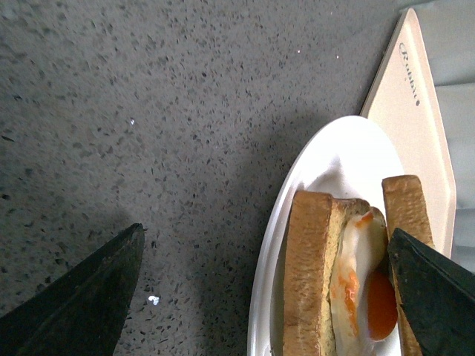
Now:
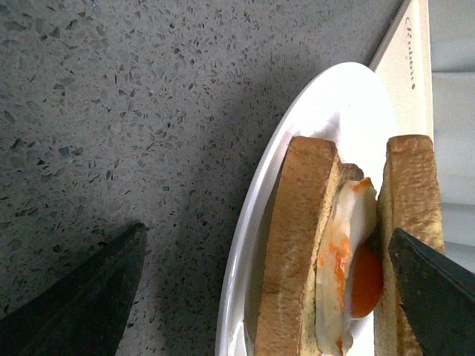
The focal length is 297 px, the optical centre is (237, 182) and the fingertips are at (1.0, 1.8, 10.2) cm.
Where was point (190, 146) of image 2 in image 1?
[212, 208]
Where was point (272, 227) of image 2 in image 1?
[286, 268]
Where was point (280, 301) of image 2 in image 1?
[300, 332]
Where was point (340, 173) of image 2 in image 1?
[343, 213]
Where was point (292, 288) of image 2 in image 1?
[308, 320]
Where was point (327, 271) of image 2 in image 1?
[339, 302]
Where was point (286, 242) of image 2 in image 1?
[299, 281]
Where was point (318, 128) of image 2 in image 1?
[320, 173]
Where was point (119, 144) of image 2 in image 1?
[158, 219]
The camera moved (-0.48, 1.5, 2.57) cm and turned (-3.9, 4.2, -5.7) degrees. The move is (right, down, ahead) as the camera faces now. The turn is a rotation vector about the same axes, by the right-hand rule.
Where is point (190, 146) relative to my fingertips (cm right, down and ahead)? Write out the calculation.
In image 1: (212, 208)
Lens distortion: small
Without the rotation = (212, 208) rotated by (3.9, -4.2, 5.7) degrees = (189, 184)
Shift in y = 184 - 146 = 38 px
Pixels from centre = 184 - 182 = 2 px
Depth = (focal length × move down - pixels from centre × move ahead) / shift = (297 × 1.5 - 2 × 2.57) / 38 = (445.5 - 5.14) / 38 = 440.36 / 38 = 11.6 cm
Right of the camera = (x - centre x) × depth / focal length = (190 - 237) × 11.6 / 297 = -1.8 cm
Down from the camera = (y - centre y) × depth / focal length = (146 - 182) × 11.6 / 297 = -1.4 cm
Offset = (right, down, depth) - fingertips = (-1.8, -1.4, 11.6) - (1.0, 1.8, 10.2) = (-2.8, -3.2, 1.4) cm
Between the fingers? no
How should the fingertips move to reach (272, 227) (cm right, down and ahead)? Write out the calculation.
In image 1: (286, 268)
Lens distortion: small
Without the rotation = (286, 268) rotated by (3.9, -4.2, 5.7) degrees = (256, 249)
Shift in y = 249 - 227 = 22 px
Pixels from centre = 249 - 182 = 67 px
Depth = (focal length × move down - pixels from centre × move ahead) / shift = (297 × 1.5 - 67 × 2.57) / 22 = (445.5 - 172.19) / 22 = 273.31 / 22 = 12.4 cm
Right of the camera = (x - centre x) × depth / focal length = (272 - 237) × 12.4 / 297 = 1.5 cm
Down from the camera = (y - centre y) × depth / focal length = (227 - 182) × 12.4 / 297 = 1.9 cm
Offset = (right, down, depth) - fingertips = (1.5, 1.9, 12.4) - (1.0, 1.8, 10.2) = (0.5, 0.1, 2.2) cm
Between the fingers? no
